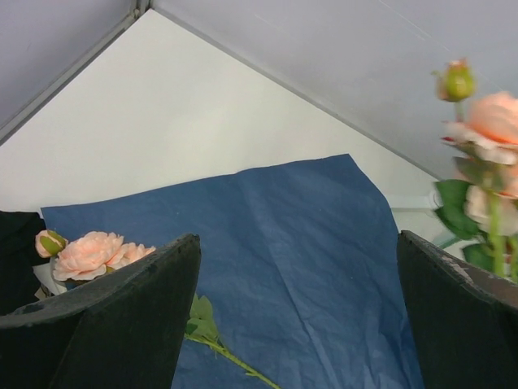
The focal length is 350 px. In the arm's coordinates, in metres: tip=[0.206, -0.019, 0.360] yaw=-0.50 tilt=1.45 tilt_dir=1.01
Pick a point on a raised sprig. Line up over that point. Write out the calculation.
Raised sprig: pixel (512, 122)
Where the gripper would land: (164, 352)
Offset right in the picture ≈ 0.141 m
Offset up in the picture ≈ 0.099 m
Picture right, in the arm's axes = (cos(yaw), sin(yaw)) = (cos(-0.50), sin(-0.50)) = (0.878, -0.479)
Picture up, in the arm's axes = (-sin(yaw), cos(yaw)) = (0.479, 0.878)
Move = offset right × picture right + offset up × picture up = 0.141 × (0.878, -0.479) + 0.099 × (0.479, 0.878) = (0.171, 0.019) m
New position = tip + move = (0.206, -0.019) + (0.171, 0.019) = (0.377, 0.000) m
Distance to move = √(0.171² + 0.019²) = 0.172 m
Lined up already (within 0.02 m)? 0.172 ≥ 0.02, so no
